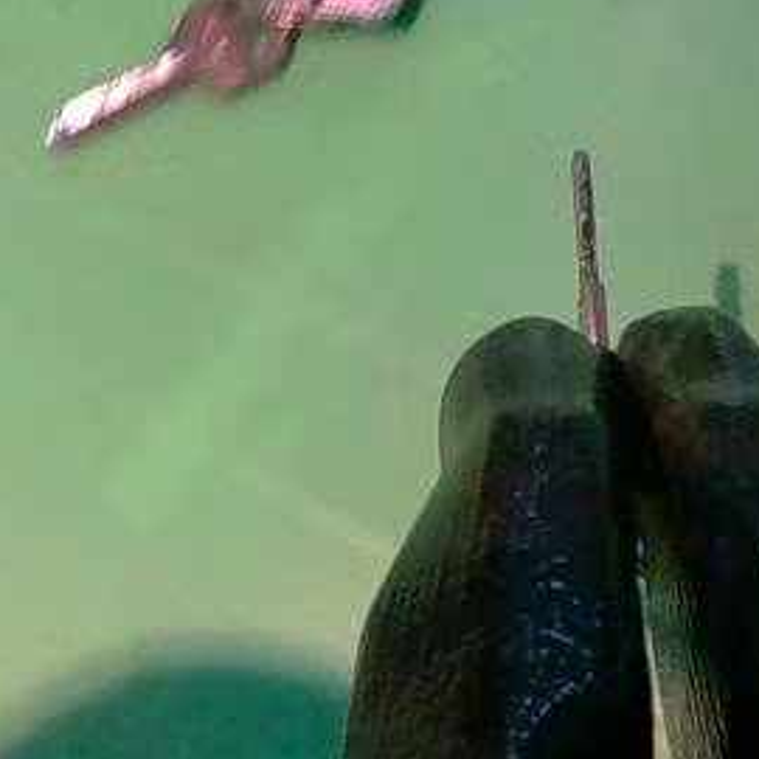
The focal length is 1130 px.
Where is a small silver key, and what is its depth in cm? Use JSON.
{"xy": [226, 52], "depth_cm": 16.4}
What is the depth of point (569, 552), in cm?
6.5
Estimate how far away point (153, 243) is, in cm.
15.3
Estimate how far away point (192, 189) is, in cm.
15.5
